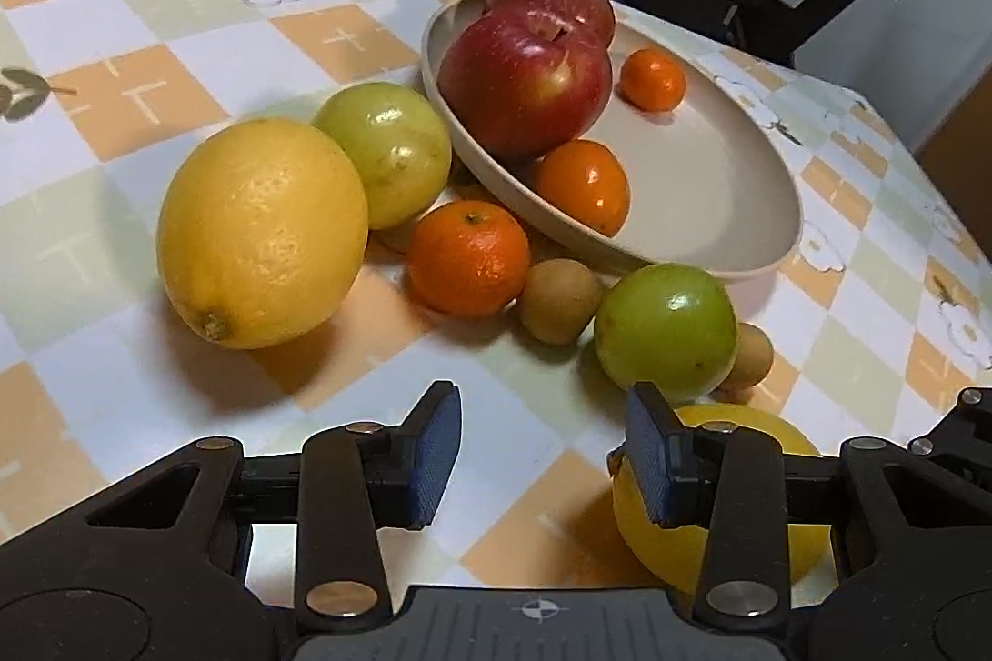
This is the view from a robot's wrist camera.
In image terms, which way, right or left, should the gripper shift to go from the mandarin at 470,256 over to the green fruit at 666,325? right
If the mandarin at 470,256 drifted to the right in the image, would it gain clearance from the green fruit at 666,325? no
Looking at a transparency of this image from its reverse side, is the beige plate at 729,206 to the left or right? left
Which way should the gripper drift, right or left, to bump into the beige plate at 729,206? right
